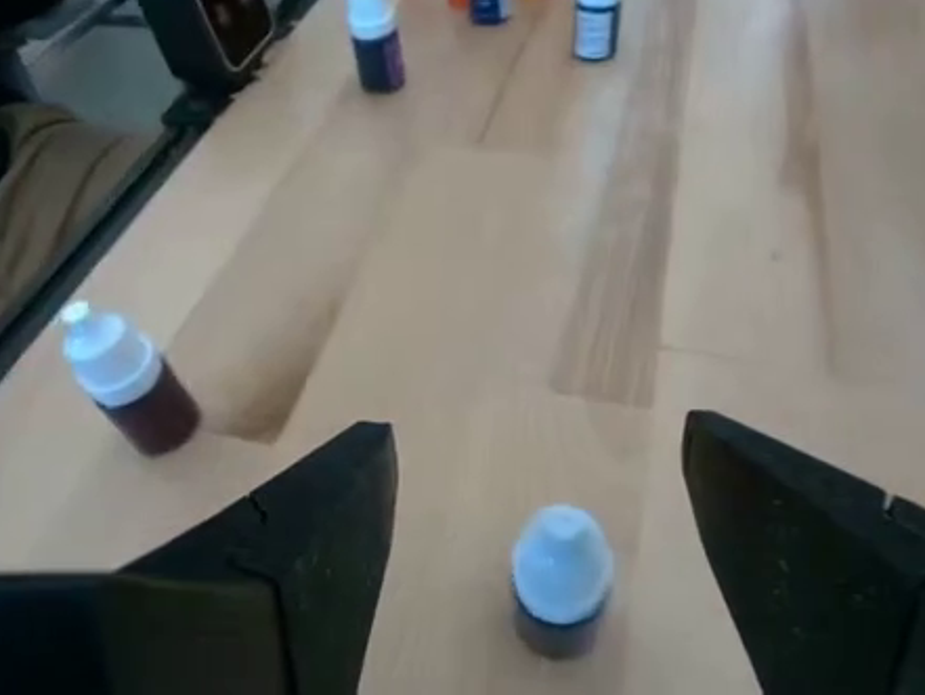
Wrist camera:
- Find the depth of the white cap at (561, 555). (Unit: cm) Round it.
- 12 cm.
- Quick check: the white cap at (561, 555) wider than 3.2 cm? (yes/no)
- No.
